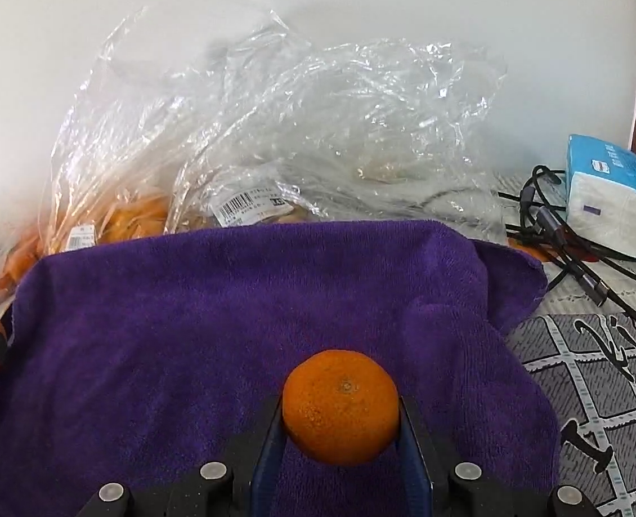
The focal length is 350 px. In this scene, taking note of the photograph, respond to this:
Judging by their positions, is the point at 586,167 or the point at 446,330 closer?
the point at 446,330

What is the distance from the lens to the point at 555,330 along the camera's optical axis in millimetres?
150

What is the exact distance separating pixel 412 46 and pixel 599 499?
275 mm

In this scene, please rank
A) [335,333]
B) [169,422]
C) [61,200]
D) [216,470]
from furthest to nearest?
[61,200] > [335,333] > [169,422] > [216,470]

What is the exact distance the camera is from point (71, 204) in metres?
0.30

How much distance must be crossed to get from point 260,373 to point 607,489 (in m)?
0.17

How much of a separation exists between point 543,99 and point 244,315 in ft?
1.21

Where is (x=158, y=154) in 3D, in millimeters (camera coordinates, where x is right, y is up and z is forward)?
(-151, 104, 297)

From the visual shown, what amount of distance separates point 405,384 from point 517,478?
0.07 metres

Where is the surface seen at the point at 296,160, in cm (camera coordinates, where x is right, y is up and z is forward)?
(-1.6, 7.4, 25.2)

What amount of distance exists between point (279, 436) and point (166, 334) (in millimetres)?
126

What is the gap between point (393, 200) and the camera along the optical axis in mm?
250

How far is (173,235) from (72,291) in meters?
0.11

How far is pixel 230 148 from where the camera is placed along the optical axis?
275 millimetres

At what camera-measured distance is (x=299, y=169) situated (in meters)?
0.25

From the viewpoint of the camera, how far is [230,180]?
0.25m

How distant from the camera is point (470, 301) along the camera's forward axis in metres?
0.14

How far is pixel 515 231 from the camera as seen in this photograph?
0.23 m

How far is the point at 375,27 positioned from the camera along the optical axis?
0.886 ft

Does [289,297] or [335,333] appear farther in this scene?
[289,297]

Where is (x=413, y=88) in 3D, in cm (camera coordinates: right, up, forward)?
(6.3, 12.0, 21.4)

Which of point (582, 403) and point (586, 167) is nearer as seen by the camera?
point (582, 403)

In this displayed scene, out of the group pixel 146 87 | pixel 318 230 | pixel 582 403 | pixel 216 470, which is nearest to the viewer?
pixel 216 470
